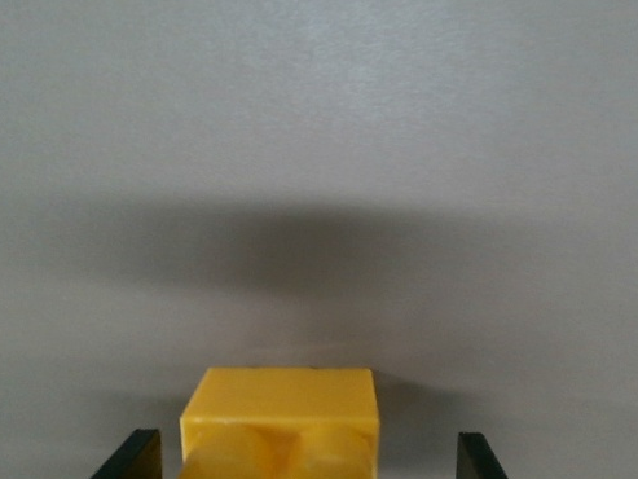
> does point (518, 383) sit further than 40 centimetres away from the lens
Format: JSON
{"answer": false}
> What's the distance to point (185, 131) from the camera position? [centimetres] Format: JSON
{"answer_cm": 17.5}
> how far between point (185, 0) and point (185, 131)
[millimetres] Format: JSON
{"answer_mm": 42}
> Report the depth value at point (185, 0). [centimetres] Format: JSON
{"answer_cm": 16.8}
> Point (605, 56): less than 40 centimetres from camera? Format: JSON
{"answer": true}
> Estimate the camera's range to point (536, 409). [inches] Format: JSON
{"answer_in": 7.6}
